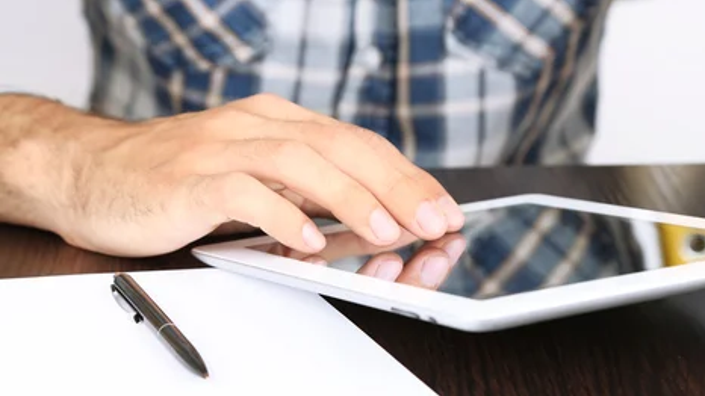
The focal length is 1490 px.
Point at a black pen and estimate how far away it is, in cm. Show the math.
Position in the image: (155, 321)
Edge pixels: (114, 274), (206, 377)
Apparent size = √((206 - 114)² + (377 - 274)²) = 138 px
True size ≈ 6.6 cm
Distance = focal length × true size / apparent size = 1490 × 6.6 / 138 = 71.3 cm
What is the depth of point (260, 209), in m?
0.80
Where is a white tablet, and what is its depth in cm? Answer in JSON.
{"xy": [515, 263], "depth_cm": 73.0}
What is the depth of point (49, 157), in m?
0.93
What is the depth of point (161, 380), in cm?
65.9
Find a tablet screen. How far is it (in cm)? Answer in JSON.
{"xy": [527, 250], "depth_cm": 76.3}
